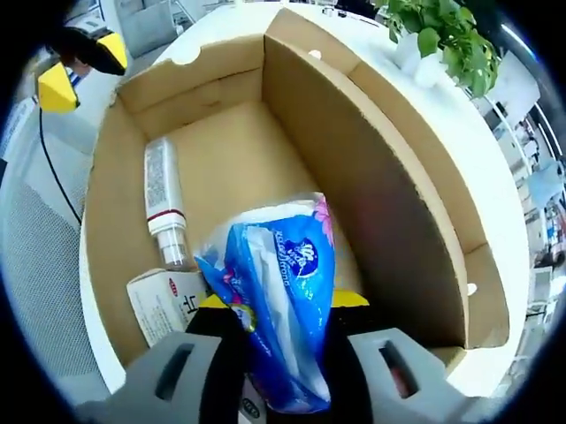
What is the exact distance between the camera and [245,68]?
0.143 m

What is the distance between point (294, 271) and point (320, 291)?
14 mm

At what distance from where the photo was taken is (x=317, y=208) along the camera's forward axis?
0.095 m

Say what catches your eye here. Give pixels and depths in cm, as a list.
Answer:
- small white carton (168,305): 6.8 cm
- pack (284,283): 6.9 cm
- white tube (163,208): 11.6 cm
- box floor (230,149): 17.1 cm

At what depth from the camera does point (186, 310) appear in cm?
7.7

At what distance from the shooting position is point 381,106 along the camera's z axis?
0.624ft

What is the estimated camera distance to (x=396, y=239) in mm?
91

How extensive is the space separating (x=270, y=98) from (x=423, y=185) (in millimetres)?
167

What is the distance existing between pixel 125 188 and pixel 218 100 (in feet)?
0.431

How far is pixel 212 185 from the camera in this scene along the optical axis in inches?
6.21

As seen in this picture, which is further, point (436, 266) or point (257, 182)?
point (257, 182)

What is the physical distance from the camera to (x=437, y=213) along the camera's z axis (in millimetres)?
69

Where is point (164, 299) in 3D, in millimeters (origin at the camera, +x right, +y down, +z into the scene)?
(-57, 43, 68)

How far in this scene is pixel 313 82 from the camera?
10.4 cm

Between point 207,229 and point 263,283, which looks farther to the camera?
point 207,229

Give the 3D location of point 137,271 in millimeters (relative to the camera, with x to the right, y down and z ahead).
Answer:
(-91, 39, 84)

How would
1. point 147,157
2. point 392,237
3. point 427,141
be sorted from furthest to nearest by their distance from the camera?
point 427,141, point 147,157, point 392,237

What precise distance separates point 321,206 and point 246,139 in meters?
0.120
